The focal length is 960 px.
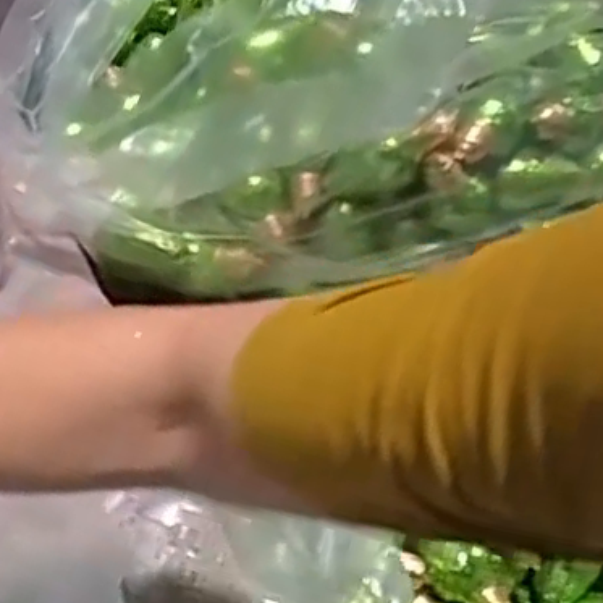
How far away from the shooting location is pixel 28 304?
0.642m

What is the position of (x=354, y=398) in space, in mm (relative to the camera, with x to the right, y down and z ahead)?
(15, 29, 290)

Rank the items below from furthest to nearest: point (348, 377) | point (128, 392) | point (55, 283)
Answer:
point (55, 283) → point (128, 392) → point (348, 377)

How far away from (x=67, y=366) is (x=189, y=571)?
0.706ft

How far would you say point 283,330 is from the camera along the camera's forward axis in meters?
0.307

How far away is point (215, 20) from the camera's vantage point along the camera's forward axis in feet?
1.912

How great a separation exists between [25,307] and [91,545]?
200mm

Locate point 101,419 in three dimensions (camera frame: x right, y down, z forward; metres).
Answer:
(-0.075, 0.044, 0.350)

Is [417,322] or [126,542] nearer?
[417,322]

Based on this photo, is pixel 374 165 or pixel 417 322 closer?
pixel 417 322

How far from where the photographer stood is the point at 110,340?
349 mm

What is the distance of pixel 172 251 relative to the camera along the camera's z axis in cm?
68.1

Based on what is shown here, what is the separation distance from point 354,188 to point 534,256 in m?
0.441

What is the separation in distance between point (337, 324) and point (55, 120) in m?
0.526

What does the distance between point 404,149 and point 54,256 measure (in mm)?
261

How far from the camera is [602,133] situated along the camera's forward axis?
768 mm

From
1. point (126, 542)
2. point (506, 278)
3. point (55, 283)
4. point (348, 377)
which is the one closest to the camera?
point (506, 278)

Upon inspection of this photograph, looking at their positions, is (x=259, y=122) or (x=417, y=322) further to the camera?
(x=259, y=122)

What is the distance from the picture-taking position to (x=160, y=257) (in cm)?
68.4

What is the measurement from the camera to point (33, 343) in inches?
13.70

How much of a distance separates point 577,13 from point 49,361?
0.553 m

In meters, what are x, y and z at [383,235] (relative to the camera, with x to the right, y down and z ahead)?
(0.059, -0.049, 0.715)

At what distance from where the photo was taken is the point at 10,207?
70.3 centimetres
